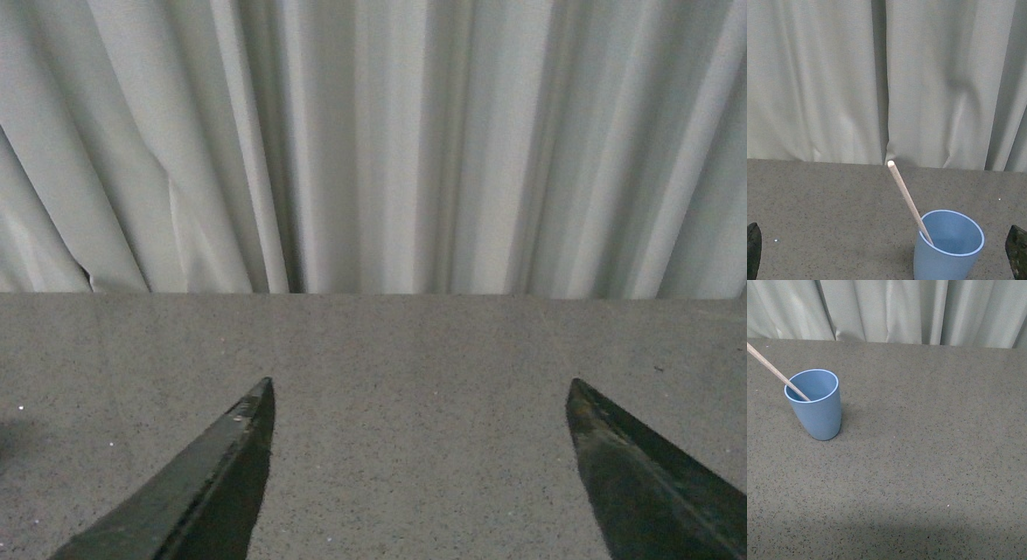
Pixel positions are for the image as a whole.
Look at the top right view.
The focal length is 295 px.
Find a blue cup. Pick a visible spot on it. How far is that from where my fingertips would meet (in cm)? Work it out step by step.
Where the fingertips would meet: pixel (885, 234), depth ≈ 10.2 cm
Blue cup: pixel (946, 254), depth ≈ 32.5 cm
Forward = object depth − fingertip depth = 32.5 − 10.2 = 22.3 cm
Right of the fingertips ≈ 9.1 cm
Down from the fingertips ≈ 6.3 cm
Distance = √(forward² + right² + down²) = √(22.3² + 9.1² + 6.3²) = 24.9 cm
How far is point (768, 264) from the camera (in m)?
0.430
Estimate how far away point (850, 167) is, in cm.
67.7
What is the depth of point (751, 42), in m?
0.528
